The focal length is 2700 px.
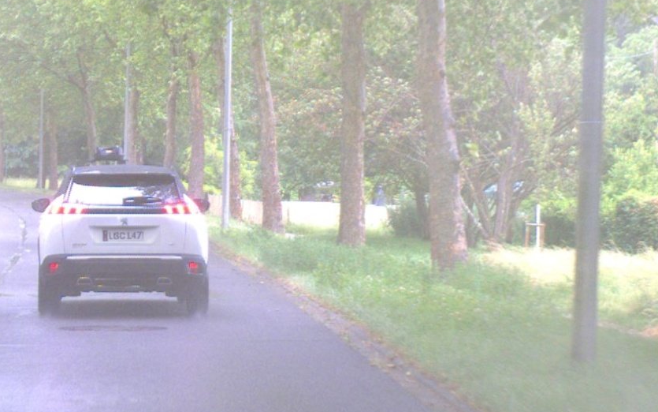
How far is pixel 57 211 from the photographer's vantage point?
28889 mm

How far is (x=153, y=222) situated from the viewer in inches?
1050

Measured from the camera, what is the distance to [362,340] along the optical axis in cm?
2421

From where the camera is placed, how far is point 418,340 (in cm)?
2249

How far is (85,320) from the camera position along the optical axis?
2674 cm

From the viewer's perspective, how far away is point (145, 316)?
27223 mm

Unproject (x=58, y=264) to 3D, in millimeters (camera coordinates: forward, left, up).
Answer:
(26559, 2663, -567)

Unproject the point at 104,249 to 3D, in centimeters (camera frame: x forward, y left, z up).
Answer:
(2665, 222, -43)

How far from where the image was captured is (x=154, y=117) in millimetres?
26721

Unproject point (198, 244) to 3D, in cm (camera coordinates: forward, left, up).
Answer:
(2678, 129, -38)

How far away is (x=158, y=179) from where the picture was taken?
27035 millimetres

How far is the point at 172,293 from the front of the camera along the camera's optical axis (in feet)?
89.9
